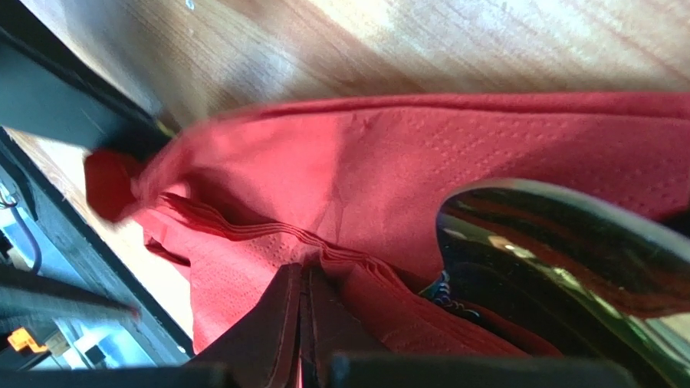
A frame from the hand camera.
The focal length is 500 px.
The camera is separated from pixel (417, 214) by 4.0in.
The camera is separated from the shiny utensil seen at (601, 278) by 2.8in.
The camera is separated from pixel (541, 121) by 2.9in.
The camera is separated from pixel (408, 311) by 4.3in.
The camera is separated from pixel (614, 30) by 2.5in.
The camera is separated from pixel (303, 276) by 5.2in.
